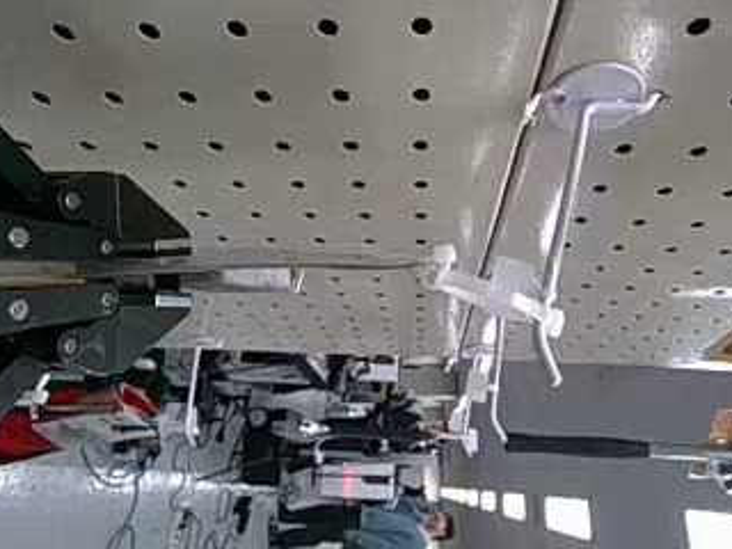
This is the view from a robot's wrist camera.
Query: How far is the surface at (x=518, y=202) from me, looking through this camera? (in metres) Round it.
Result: Roughly 0.24 metres
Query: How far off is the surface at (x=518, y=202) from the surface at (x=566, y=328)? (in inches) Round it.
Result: Roughly 8 inches
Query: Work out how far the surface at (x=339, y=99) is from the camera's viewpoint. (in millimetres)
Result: Roughly 186 millimetres
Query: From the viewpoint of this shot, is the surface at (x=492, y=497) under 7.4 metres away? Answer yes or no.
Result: Yes
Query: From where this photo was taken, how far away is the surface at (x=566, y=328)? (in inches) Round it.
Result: Roughly 16 inches
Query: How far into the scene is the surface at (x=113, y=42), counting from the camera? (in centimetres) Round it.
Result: Roughly 17 centimetres
